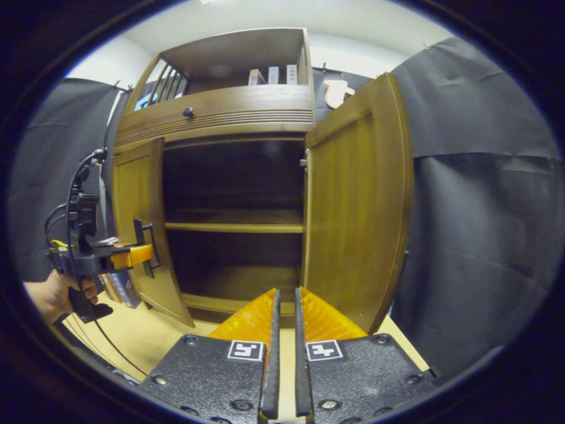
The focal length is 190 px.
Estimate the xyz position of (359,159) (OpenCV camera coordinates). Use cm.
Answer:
(7.6, -5.9, 17.0)

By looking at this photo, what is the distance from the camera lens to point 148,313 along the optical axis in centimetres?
48.0

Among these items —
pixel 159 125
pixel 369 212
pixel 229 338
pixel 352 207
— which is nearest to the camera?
pixel 229 338

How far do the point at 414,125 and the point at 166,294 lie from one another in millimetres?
1160

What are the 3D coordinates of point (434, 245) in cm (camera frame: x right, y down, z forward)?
(63.0, 15.6, 59.0)

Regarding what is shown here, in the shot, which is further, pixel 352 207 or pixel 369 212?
pixel 352 207

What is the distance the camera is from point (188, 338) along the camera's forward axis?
0.200 ft

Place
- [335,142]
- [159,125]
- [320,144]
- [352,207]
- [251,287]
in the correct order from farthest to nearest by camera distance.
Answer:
[251,287], [159,125], [320,144], [335,142], [352,207]

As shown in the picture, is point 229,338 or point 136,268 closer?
point 229,338

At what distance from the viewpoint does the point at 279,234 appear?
783 millimetres

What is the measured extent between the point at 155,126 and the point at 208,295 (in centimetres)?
60.1

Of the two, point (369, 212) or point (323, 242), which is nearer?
point (369, 212)

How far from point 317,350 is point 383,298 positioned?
0.307 ft

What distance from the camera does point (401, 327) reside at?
0.704 meters

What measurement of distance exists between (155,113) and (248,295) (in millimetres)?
689

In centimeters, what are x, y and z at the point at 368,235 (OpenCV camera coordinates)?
(7.9, 2.5, 16.1)

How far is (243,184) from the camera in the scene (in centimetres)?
70.0

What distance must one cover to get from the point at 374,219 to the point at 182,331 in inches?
26.20

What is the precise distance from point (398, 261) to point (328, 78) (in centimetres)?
131.3

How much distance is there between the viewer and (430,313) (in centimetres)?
49.6

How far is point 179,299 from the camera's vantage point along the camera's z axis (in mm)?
303

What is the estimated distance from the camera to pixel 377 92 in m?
0.116

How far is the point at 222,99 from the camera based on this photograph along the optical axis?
35.1cm
